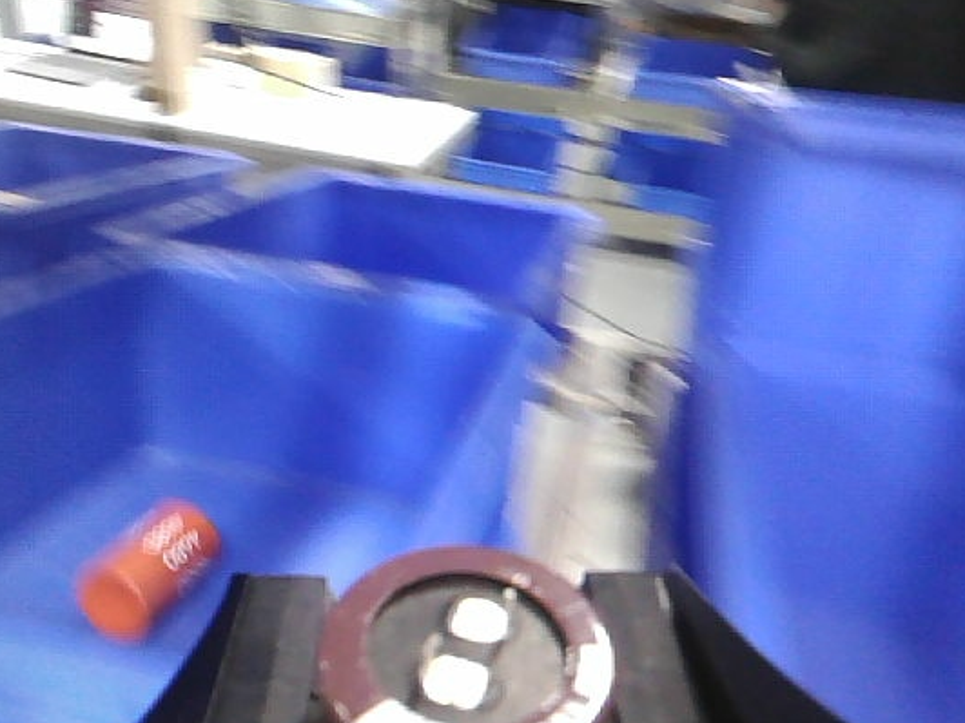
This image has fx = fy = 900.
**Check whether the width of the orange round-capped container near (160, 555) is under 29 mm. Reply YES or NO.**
NO

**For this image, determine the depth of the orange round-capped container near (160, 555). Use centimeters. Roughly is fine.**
Roughly 50 cm from the viewpoint.

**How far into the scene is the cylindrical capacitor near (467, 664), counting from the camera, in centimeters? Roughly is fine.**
Close to 9 cm.

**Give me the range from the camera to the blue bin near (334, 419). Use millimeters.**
Approximately 648 mm.

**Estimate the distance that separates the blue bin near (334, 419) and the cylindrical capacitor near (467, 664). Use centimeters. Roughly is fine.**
Looks like 56 cm.

